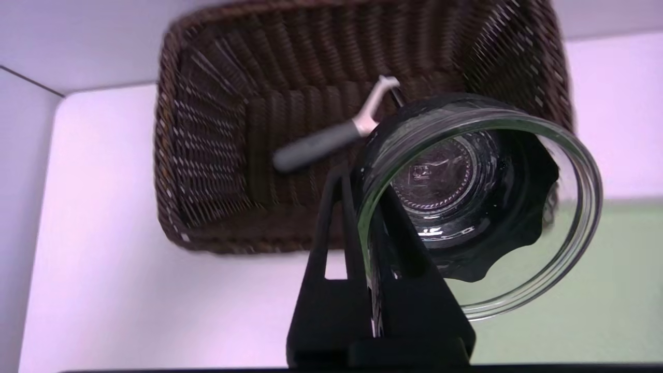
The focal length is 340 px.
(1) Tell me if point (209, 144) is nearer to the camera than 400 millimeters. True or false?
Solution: True
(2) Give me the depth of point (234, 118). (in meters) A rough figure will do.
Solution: 0.35 meters
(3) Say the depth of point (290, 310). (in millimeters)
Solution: 323 millimeters
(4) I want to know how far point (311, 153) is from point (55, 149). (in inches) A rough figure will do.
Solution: 13 inches
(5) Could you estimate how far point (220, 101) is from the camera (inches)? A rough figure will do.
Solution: 13 inches
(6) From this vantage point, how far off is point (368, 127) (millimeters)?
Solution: 333 millimeters
